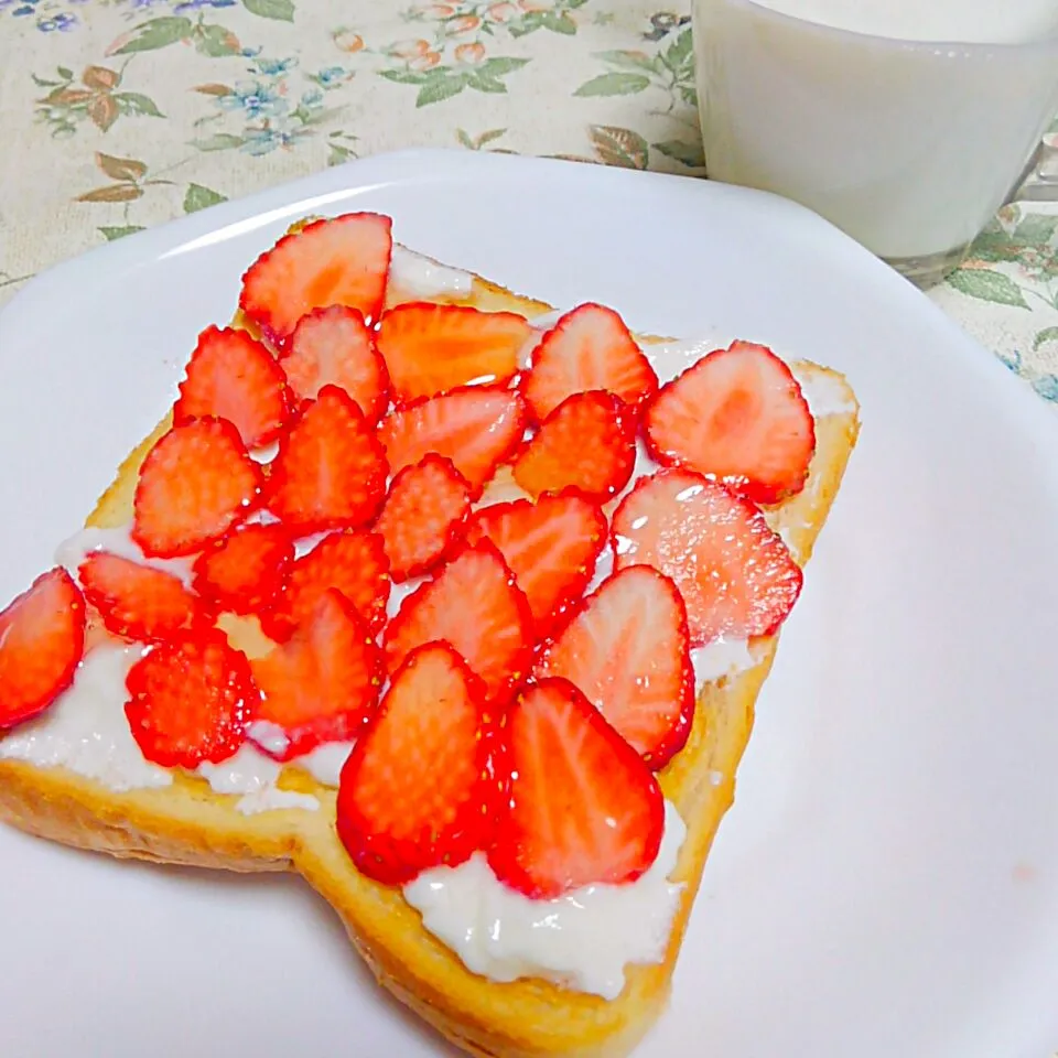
- the sliced strawberry on toast @ (422, 773) to the surface at (1002, 459) straight line: 4.7in
- range the surface at (1017, 503) to the surface at (381, 451): 4.1in
- distance camera to the surface at (1002, 459): 12.2in
- camera range to the sliced strawberry on toast @ (422, 773): 10.0in
- range to the surface at (798, 632): 12.0in
- the surface at (381, 451) camera range: 11.7in
- depth of the surface at (1017, 503): 12.0in
